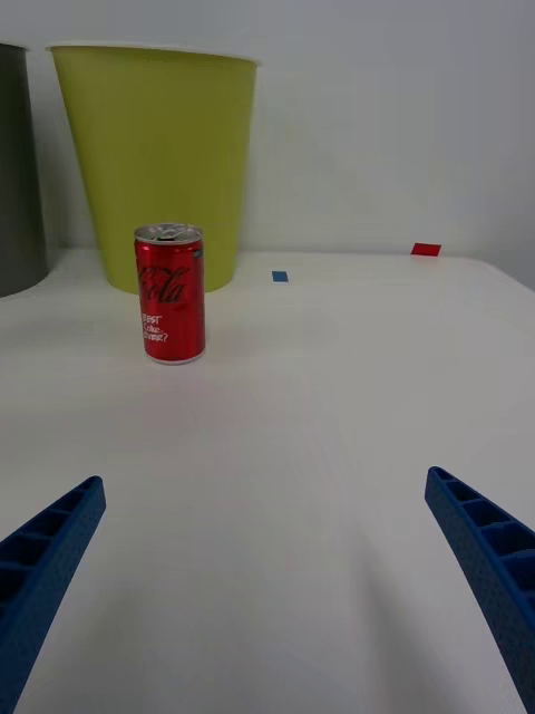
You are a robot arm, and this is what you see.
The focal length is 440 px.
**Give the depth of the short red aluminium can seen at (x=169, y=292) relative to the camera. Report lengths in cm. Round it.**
33 centimetres

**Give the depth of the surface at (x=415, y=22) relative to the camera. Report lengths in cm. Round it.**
52 centimetres

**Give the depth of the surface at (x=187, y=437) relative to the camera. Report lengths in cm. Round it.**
29 centimetres

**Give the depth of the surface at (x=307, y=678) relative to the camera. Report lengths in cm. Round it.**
17 centimetres

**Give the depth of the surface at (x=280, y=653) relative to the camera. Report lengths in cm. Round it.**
18 centimetres

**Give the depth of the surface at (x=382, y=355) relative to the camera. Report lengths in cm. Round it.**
40 centimetres

